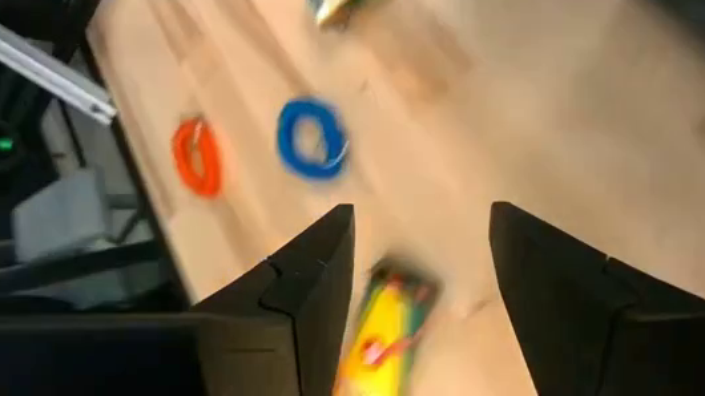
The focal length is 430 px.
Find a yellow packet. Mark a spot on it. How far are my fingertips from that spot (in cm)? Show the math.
Where the fingertips would meet: pixel (432, 226), depth: about 10.9 cm
Yellow packet: pixel (382, 322), depth: about 21.3 cm
Ahead = object depth - fingertip depth = 21.3 - 10.9 = 10.4 cm
Right of the fingertips: about -1.4 cm
Down from the fingertips: about 6.5 cm
Distance = sqrt(ahead^2 + right^2 + down^2) = sqrt(10.4^2 + (-1.4)^2 + 6.5^2) = 12.3 cm
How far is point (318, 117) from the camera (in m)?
0.25
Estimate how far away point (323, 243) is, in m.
0.08
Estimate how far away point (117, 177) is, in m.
0.40
